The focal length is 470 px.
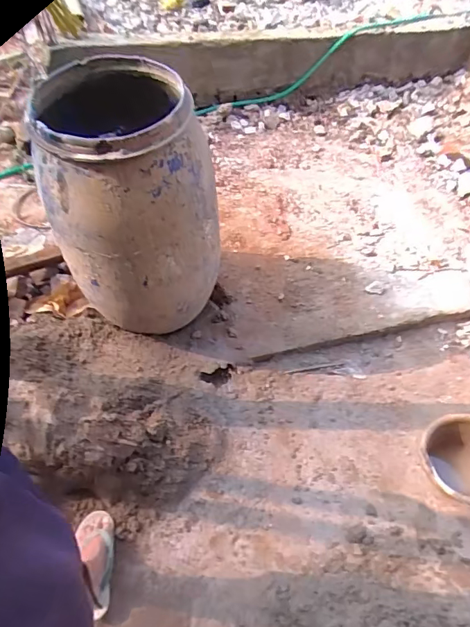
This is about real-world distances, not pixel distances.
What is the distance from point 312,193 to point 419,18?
97.9cm

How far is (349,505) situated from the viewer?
1.375 m

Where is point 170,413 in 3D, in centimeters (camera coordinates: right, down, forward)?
(-19.0, 29.5, 137.9)

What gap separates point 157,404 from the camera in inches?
53.82

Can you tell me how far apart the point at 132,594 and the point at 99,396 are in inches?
20.44

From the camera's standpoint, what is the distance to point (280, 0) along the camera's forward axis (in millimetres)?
1916

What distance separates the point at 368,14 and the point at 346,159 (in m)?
0.662

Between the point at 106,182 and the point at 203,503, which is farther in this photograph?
the point at 203,503

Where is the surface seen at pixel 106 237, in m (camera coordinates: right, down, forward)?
(-0.297, -0.175, 1.073)

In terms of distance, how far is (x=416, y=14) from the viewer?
2148 millimetres

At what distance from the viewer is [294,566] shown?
1.264 meters

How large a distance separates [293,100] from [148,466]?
1718 mm

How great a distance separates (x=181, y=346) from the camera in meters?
1.508

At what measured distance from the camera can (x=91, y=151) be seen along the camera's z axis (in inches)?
36.18

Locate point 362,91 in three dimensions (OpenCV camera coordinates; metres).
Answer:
(0.599, -1.041, 2.179)

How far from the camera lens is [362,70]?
81.03 inches

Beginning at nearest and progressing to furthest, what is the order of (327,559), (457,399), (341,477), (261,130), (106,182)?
(106,182)
(327,559)
(341,477)
(457,399)
(261,130)

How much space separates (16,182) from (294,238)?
1.056 metres

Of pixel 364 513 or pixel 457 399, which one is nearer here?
pixel 364 513

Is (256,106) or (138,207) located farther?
(256,106)

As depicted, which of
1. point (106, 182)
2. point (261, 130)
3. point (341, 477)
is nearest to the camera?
point (106, 182)

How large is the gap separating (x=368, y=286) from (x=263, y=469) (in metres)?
0.796

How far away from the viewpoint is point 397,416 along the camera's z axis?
153.5 centimetres
